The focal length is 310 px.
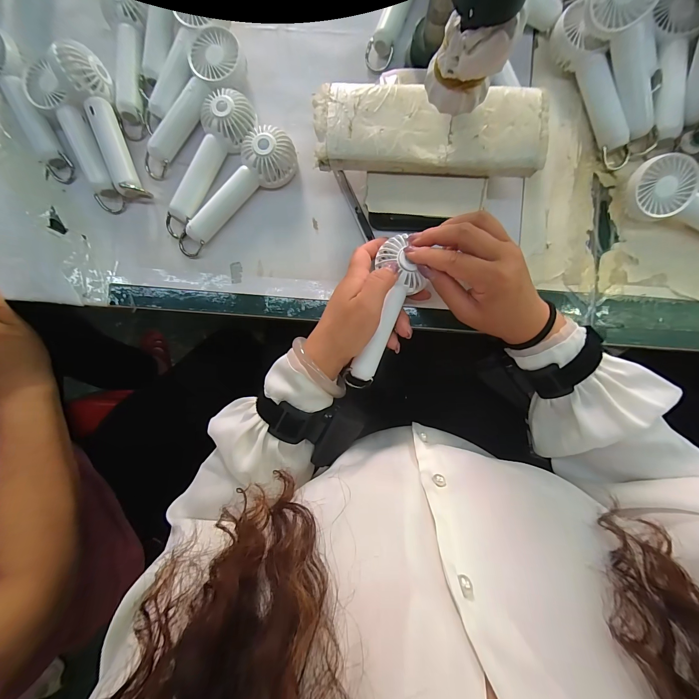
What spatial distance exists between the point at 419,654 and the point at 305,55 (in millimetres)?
527

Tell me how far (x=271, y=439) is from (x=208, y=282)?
0.193 meters

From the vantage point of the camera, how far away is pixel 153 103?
0.333 m

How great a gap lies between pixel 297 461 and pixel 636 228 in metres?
0.431

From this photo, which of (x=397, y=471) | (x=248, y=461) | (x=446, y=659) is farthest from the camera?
(x=248, y=461)

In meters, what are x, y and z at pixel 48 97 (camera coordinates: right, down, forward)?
(-0.326, -0.273, 0.334)

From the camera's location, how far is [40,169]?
0.351 m

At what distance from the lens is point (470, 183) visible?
11.95 inches

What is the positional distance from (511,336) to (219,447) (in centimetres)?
28.8

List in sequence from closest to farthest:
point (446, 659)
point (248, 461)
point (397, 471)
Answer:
point (446, 659) → point (397, 471) → point (248, 461)

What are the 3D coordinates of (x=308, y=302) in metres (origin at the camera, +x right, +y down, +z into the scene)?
(-0.046, -0.052, 0.343)

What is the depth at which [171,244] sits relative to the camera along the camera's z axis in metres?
0.347

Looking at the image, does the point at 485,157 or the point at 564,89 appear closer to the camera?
the point at 485,157

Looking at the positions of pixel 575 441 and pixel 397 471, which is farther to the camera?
pixel 575 441

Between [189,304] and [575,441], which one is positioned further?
[189,304]

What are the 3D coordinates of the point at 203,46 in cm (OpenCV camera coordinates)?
(-15.4, -32.0, 32.5)

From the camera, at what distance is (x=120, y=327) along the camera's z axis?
1.138 metres

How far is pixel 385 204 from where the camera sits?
307mm

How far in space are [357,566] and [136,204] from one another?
422 millimetres

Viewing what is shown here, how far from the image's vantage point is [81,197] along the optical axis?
355mm

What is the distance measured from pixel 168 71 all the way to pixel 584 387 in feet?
1.744

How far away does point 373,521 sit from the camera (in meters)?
0.207

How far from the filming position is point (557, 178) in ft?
1.085
